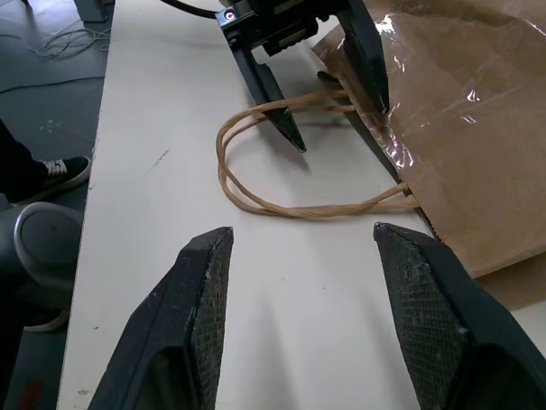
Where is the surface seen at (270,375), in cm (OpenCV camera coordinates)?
(-0.1, 6.8, 14.1)

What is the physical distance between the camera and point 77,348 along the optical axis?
15.1 centimetres

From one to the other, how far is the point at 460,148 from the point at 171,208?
0.503 ft

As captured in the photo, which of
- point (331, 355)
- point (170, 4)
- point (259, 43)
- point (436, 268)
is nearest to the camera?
point (436, 268)

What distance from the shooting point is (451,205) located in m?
0.173

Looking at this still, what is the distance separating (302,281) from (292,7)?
0.144 meters

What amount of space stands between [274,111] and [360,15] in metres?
0.067

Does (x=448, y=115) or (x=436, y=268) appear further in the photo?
(x=448, y=115)

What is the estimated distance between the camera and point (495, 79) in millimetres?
181

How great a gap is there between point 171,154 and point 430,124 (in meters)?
0.150

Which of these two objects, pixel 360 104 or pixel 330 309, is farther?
pixel 360 104

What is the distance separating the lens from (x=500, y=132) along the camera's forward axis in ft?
0.557

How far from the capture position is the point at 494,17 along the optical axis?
18.7 centimetres

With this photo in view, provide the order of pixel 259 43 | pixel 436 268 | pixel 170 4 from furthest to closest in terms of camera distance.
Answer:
pixel 170 4 → pixel 259 43 → pixel 436 268

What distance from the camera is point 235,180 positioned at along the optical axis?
19.9 centimetres

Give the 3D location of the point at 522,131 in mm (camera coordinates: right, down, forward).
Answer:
(115, -34, 164)

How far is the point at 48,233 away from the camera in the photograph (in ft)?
1.097

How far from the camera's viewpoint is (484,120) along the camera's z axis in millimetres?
177

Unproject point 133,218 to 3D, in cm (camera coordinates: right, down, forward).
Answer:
(-7.5, 0.8, 18.9)

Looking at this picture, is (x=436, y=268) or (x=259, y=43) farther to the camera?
(x=259, y=43)

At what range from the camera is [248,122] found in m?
0.230

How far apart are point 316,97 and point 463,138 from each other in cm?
9.1

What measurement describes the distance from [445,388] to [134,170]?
19.3 cm
